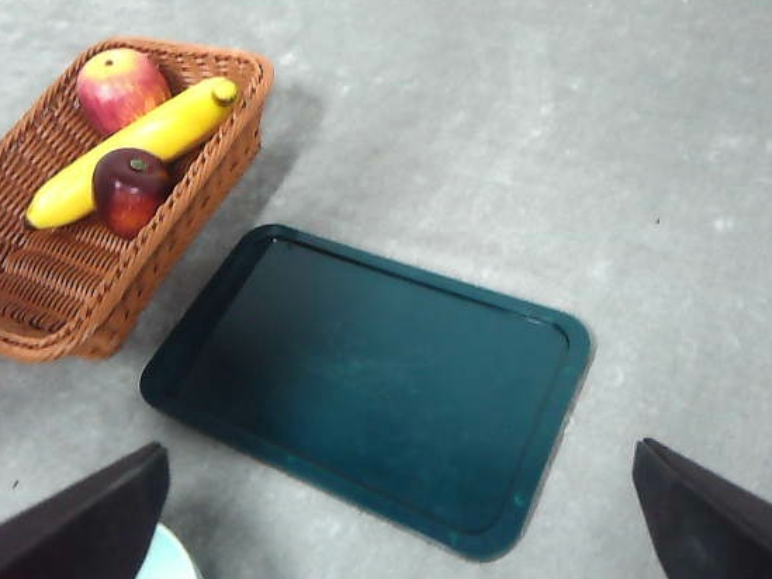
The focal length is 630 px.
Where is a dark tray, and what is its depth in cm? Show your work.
Location: (377, 381)
Opposite edges: (319, 486), (407, 266)
Size in the image = √((407 − 319)² + (486 − 266)²) = 237 px
True size ≈ 16.1 cm
Distance = focal length × true size ÷ size in the image = 630 × 16.1 ÷ 237 = 42.8 cm
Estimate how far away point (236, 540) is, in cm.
36.8
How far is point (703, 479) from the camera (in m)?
0.10
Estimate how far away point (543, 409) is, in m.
0.38
